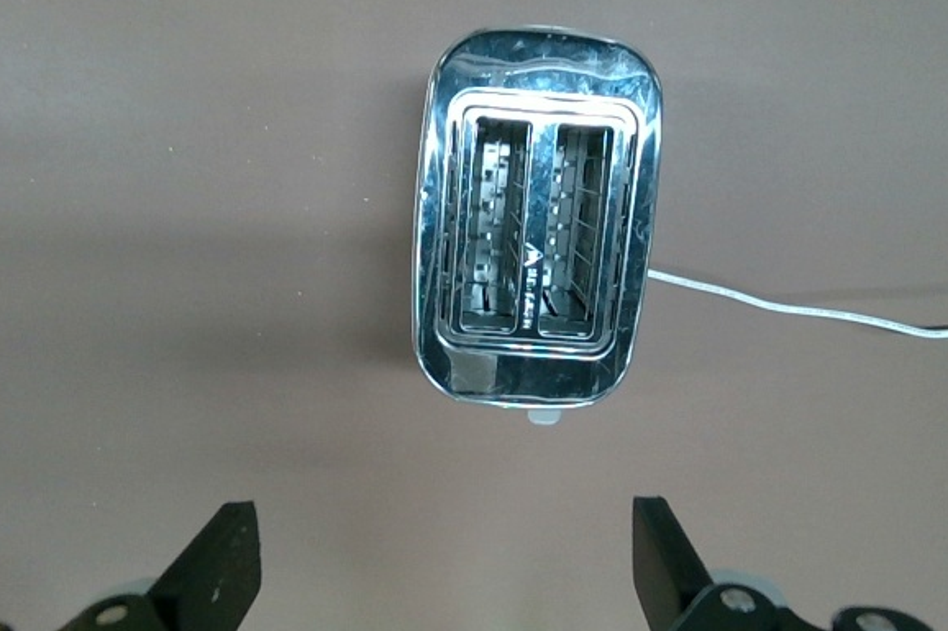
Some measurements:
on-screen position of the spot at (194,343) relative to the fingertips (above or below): above
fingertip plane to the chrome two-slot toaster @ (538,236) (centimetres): 26
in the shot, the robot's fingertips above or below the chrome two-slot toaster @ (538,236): below
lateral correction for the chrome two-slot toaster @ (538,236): right
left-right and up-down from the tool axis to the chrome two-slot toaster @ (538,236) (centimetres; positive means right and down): 5, -6
